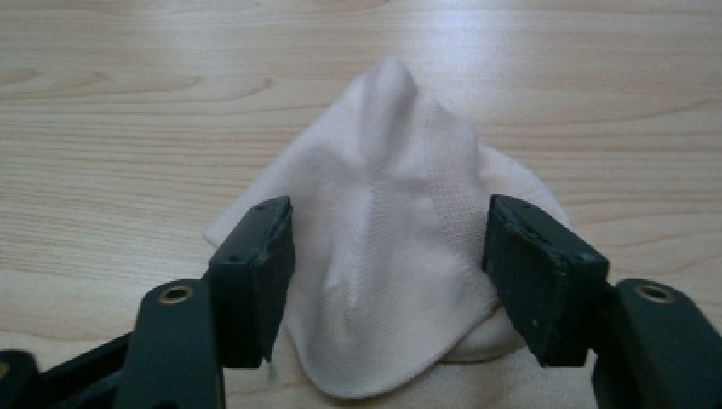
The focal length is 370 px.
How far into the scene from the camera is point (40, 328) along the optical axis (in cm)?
11.4

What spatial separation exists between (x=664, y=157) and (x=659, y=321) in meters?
0.105

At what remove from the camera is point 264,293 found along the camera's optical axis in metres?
0.070

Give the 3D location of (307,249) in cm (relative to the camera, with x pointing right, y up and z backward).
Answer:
(-1.4, -1.2, -9.5)

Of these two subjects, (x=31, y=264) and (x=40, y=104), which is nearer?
(x=31, y=264)

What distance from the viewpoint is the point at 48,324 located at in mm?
114

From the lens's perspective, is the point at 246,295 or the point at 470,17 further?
the point at 470,17

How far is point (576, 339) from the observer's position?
6.6 cm

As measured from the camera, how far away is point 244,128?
0.495 ft

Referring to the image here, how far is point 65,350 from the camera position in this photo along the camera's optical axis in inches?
4.33

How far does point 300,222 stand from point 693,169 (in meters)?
0.137

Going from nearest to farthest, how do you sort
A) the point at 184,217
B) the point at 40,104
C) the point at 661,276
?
1. the point at 661,276
2. the point at 184,217
3. the point at 40,104

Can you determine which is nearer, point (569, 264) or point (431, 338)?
point (569, 264)

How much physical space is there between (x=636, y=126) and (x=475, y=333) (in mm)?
110

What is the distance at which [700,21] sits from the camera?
0.548 feet

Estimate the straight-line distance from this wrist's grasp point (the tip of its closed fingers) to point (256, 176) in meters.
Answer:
0.057

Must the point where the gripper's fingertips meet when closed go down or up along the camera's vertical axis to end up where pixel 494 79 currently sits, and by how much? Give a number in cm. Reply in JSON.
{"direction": "up", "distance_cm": 5.9}

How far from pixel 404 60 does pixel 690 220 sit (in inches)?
4.75

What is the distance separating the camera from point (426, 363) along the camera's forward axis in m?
0.085

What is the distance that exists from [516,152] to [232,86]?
0.123 metres

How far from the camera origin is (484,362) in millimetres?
93

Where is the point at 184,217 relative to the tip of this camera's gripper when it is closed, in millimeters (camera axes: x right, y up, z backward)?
(-71, 2, -19)

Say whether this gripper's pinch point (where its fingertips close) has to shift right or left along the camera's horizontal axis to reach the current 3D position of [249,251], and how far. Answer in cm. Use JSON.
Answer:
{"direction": "left", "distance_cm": 3.0}

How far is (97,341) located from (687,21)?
0.265 metres

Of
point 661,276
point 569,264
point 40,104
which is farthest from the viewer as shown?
point 40,104

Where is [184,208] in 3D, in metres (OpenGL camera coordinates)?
(-0.063, -0.002, -0.133)

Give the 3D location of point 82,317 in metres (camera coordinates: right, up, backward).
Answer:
(-0.087, -0.036, -0.115)
